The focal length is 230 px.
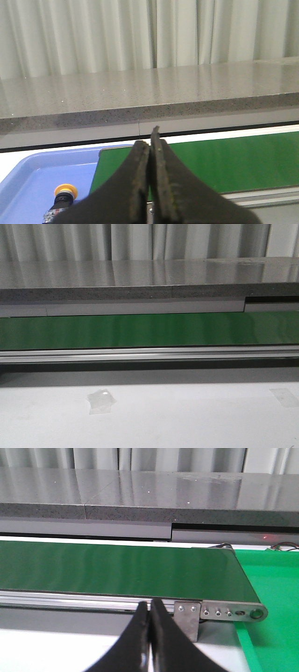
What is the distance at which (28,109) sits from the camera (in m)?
0.624

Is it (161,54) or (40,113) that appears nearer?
(40,113)

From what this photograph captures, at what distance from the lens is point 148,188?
95 millimetres

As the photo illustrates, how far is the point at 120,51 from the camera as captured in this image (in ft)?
3.550

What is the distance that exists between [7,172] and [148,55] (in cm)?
75.9

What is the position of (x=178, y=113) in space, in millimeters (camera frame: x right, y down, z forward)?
(76, 30, 605)

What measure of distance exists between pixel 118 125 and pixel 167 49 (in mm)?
598

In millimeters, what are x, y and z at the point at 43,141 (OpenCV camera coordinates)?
(-275, 102, 601)

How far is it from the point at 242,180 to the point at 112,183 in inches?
11.83

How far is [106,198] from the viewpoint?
0.063 m

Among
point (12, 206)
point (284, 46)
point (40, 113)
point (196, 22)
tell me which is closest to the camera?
point (12, 206)

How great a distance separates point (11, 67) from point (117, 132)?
746mm

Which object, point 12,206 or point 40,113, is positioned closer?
point 12,206

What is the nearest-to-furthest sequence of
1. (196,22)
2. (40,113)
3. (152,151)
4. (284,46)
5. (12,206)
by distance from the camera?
1. (152,151)
2. (12,206)
3. (40,113)
4. (196,22)
5. (284,46)

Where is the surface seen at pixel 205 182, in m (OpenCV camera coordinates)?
(0.078, 0.113, 0.326)

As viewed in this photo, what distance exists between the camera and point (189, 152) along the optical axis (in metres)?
0.405

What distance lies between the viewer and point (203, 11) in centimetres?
102.1

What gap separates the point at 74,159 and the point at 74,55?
2.246ft

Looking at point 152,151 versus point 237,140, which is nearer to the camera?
point 152,151

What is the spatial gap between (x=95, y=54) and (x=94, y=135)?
575 mm

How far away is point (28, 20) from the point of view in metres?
0.995

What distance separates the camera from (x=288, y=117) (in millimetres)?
632

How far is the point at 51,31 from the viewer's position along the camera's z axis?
1021 millimetres
